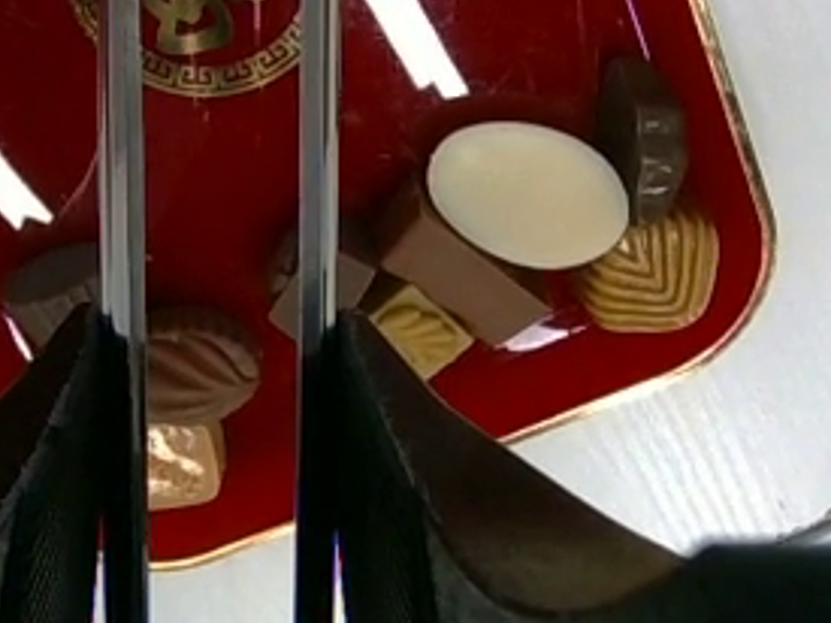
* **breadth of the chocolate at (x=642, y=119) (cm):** 1.6
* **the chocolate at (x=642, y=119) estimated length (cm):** 3.2
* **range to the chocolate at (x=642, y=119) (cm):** 22.8
